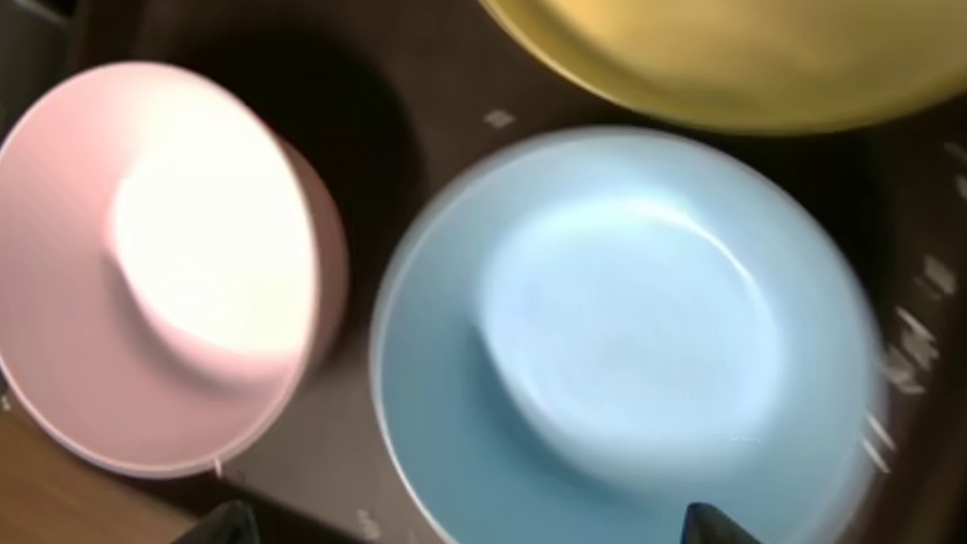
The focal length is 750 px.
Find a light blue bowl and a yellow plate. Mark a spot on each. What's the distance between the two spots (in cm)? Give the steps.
Light blue bowl: pixel (628, 375), depth ≈ 22.3 cm
Yellow plate: pixel (749, 8), depth ≈ 20.8 cm
Difference across the image ≈ 10.9 cm
Depth difference = 22.3 - 20.8 = 1.5 cm
Straight-line distance = sqrt(difference across the image^2 + depth difference^2) = sqrt(10.9^2 + 1.5^2) = 11.0 cm
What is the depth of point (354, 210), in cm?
24.6
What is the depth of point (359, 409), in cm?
25.2
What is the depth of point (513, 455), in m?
0.227
